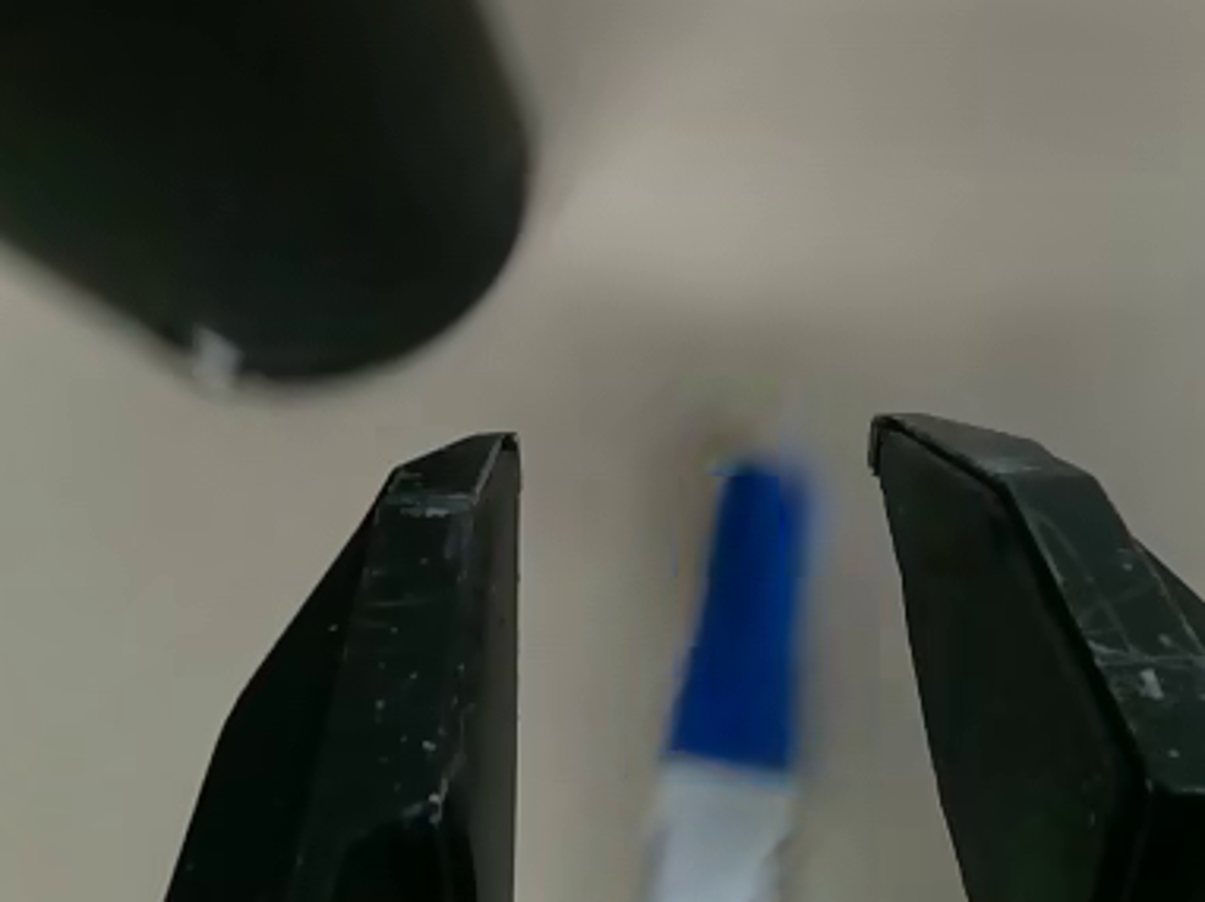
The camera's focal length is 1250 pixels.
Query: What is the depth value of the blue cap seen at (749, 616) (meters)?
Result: The depth is 0.129 m.
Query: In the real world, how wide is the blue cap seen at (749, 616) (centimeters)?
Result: Maybe 1.0 cm.
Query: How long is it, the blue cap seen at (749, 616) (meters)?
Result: I'd say 0.032 m.
